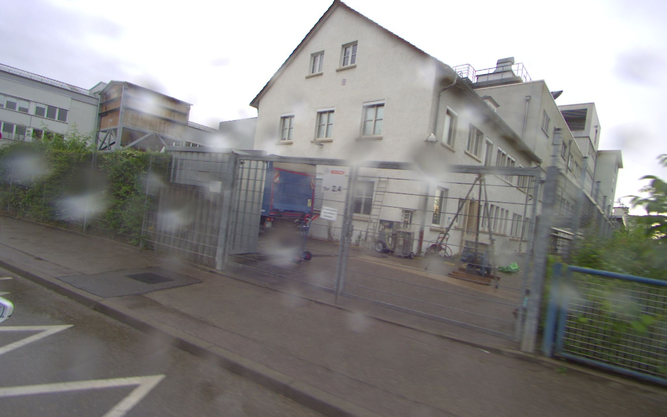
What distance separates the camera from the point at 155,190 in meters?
7.70

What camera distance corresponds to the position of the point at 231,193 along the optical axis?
6.53 meters

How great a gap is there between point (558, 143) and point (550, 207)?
0.74 m

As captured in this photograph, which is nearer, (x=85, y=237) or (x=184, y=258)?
(x=184, y=258)

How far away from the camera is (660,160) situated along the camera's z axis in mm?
4034

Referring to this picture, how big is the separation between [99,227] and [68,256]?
2391 mm

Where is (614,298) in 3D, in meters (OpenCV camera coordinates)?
(3.10, 0.86, 3.80)

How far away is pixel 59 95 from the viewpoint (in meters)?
44.3

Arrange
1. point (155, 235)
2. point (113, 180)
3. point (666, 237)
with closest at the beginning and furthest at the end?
point (666, 237) < point (155, 235) < point (113, 180)

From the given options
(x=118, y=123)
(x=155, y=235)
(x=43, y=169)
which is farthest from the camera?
(x=118, y=123)

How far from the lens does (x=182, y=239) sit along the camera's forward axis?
285 inches

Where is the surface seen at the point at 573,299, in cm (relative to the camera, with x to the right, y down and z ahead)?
(280, 92, 403)

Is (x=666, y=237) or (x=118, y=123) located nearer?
(x=666, y=237)

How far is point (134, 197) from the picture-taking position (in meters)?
7.74

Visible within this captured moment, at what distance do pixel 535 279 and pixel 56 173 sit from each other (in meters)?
12.1

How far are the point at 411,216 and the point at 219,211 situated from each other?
8003mm

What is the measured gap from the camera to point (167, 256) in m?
7.36

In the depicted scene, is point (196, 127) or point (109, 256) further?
point (196, 127)

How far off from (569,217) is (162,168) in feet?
25.6

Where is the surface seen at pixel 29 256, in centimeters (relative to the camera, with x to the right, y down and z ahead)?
(-570, 69, 640)

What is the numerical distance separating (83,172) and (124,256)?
3777mm

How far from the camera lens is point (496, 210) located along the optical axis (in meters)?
20.0

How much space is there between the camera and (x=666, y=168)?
4143 millimetres
